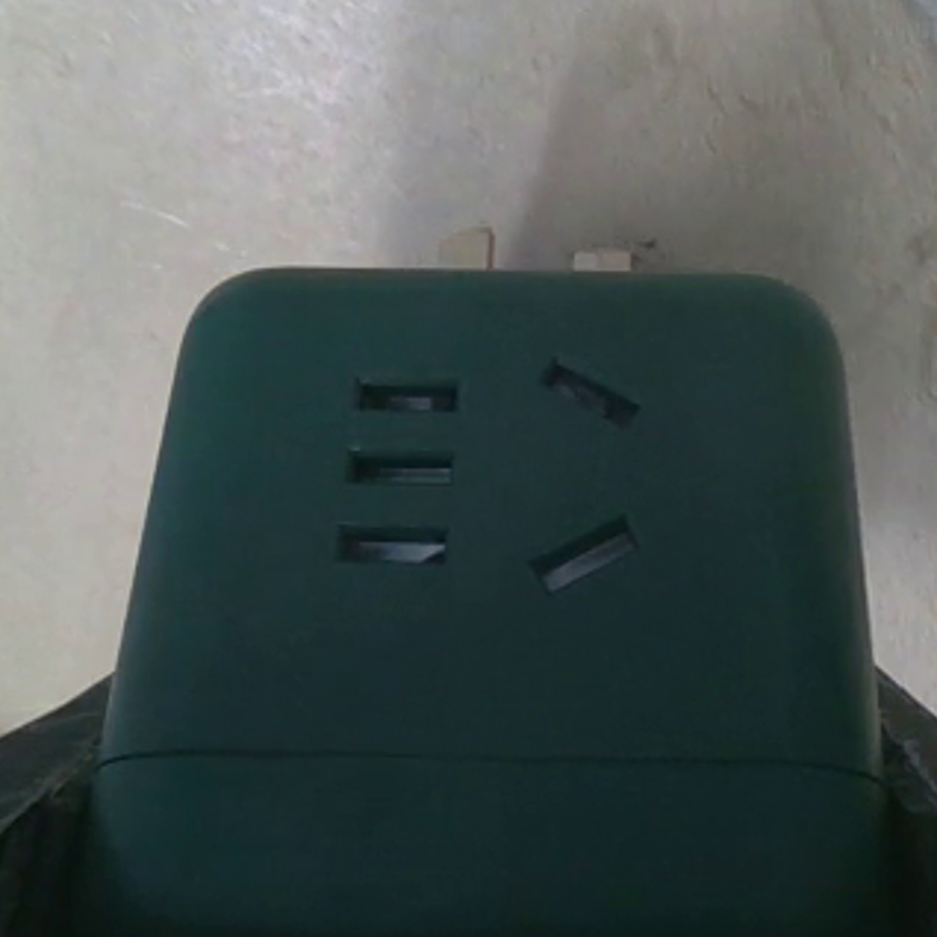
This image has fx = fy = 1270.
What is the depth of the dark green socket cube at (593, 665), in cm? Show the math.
Physical span ~ 5.2 cm
Opposite edges: (122, 652), (870, 673)
Span in pixels = sqrt((870 - 122)**2 + (673 - 652)**2) = 748 px
Distance from the camera = focal length * physical span / span in pixels = 1270 * 5.2 / 748 = 8.8 cm
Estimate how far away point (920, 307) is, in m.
0.15
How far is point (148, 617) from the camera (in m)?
0.09
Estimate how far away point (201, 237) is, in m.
0.17
